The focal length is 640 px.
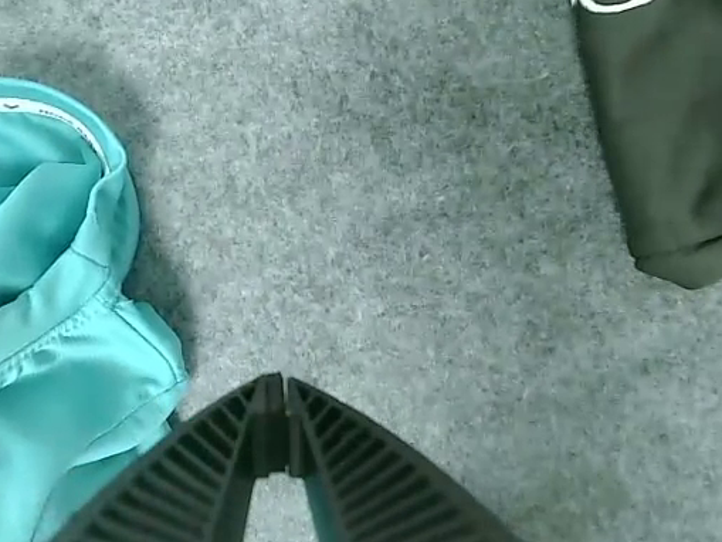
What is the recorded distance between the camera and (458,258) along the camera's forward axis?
0.839 ft

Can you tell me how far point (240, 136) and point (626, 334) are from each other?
0.170 meters

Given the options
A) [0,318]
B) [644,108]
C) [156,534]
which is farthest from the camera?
[644,108]

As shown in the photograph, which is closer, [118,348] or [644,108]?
[118,348]

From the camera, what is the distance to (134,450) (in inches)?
9.45

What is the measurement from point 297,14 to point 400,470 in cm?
20.3

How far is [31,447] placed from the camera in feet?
0.643

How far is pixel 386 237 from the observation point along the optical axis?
255mm

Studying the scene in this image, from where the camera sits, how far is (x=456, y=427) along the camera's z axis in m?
0.259

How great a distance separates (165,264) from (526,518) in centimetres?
17.8

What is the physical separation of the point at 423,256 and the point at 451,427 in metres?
0.070

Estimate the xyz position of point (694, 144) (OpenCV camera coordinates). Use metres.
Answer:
(0.123, -0.047, 0.247)

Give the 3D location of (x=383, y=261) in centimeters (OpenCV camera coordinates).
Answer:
(0.9, -0.4, 25.6)

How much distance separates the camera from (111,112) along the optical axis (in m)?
0.254

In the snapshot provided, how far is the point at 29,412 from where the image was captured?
201 mm

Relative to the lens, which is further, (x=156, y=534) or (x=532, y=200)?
(x=532, y=200)

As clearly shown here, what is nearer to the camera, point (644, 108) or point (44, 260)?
point (44, 260)

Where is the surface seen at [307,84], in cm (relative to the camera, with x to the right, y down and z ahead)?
(-2.1, -7.3, 25.3)

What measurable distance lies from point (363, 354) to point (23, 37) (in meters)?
0.187

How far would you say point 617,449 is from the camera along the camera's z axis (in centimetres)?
25.8

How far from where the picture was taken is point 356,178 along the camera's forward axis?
254mm

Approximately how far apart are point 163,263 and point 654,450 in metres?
0.208

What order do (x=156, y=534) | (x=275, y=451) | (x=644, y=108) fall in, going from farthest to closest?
(x=644, y=108)
(x=275, y=451)
(x=156, y=534)
